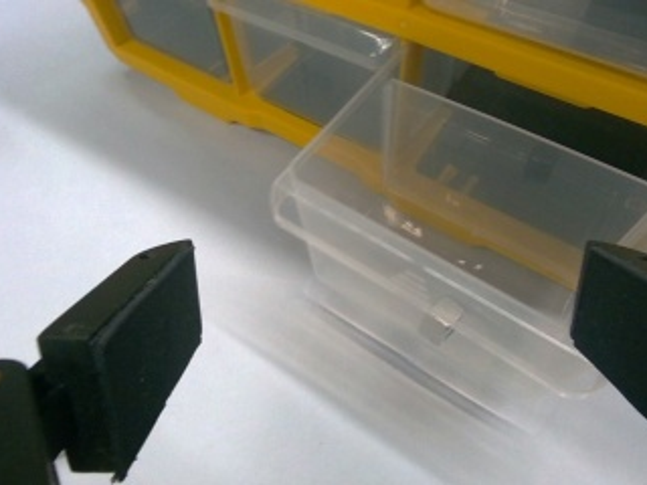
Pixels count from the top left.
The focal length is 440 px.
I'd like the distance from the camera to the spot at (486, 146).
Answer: The camera is 7.2 in from the spot at (486, 146).
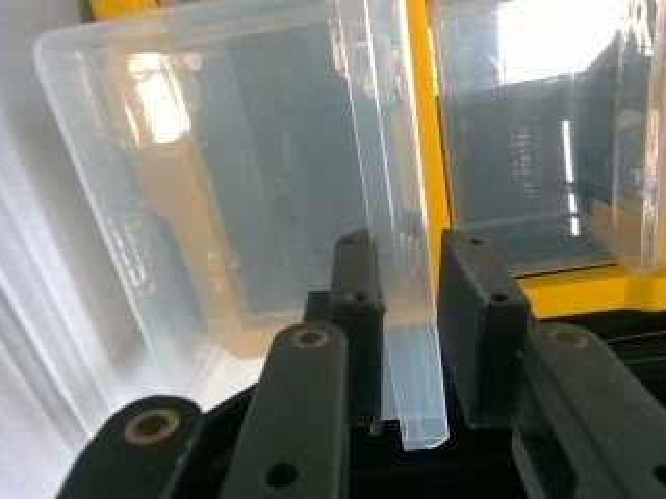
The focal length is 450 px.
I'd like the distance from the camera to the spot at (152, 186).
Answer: The camera is 6.0 in from the spot at (152, 186).
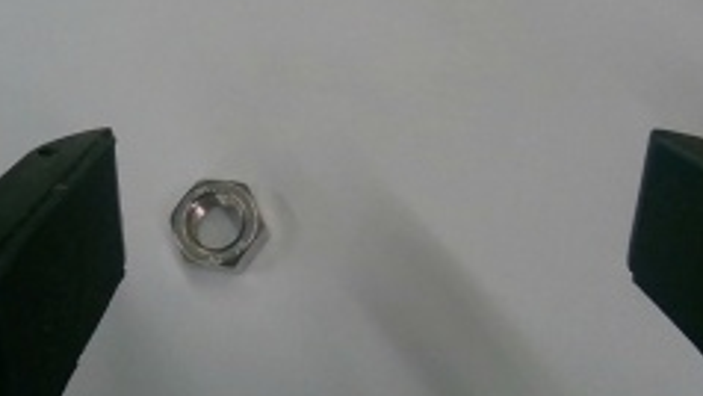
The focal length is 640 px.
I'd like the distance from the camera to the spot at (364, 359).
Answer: The camera is 6.2 in from the spot at (364, 359).
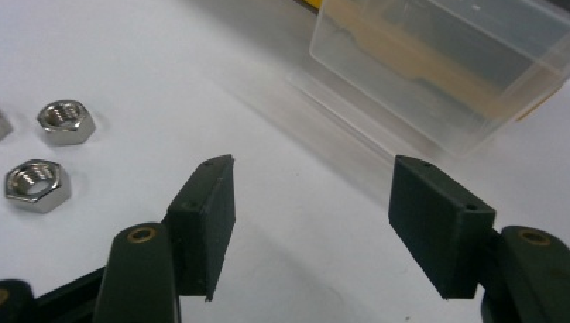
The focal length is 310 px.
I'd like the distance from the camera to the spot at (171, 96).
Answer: The camera is 7.4 in from the spot at (171, 96).
